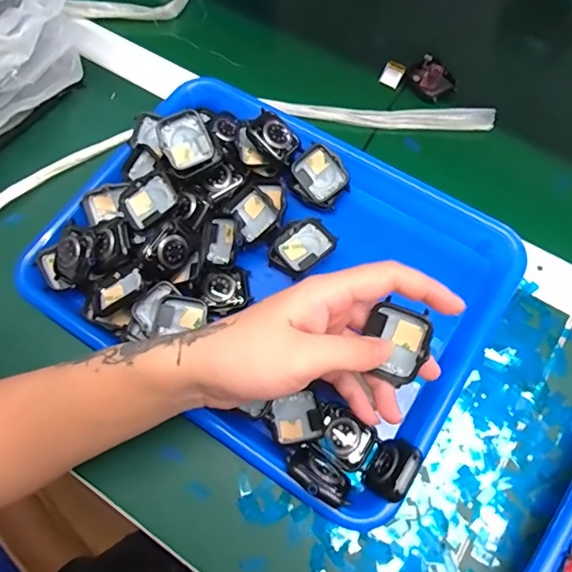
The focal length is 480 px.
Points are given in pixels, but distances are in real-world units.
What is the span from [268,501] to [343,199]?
0.790 feet

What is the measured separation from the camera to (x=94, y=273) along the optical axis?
1.190 ft

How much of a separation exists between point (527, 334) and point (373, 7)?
4.904 feet

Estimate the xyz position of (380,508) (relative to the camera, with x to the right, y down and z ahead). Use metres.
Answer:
(0.061, 0.142, 0.305)

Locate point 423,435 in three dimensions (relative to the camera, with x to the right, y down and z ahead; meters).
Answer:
(0.092, 0.100, 0.320)

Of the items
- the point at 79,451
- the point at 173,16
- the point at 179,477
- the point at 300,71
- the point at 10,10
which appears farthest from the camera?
the point at 300,71

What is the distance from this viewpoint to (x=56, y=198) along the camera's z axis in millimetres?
437

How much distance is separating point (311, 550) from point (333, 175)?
28.5 cm

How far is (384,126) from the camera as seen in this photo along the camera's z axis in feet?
1.451

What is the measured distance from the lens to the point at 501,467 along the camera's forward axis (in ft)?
1.096

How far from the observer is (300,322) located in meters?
0.253

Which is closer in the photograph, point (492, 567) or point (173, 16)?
point (492, 567)

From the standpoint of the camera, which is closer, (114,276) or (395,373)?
(395,373)

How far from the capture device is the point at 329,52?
64.49 inches

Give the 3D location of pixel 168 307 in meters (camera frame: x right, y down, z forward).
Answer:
(-0.086, 0.015, 0.349)

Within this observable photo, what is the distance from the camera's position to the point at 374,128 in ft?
1.456

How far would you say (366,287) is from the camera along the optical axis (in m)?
0.261

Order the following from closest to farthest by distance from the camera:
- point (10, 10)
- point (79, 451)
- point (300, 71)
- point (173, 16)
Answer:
point (79, 451)
point (10, 10)
point (173, 16)
point (300, 71)

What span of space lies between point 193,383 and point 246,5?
57.37 inches

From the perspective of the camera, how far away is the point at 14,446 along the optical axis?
29.6 centimetres

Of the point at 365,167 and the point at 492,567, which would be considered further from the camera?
the point at 365,167

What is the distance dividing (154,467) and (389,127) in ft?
1.146

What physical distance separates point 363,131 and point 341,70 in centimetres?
137.3
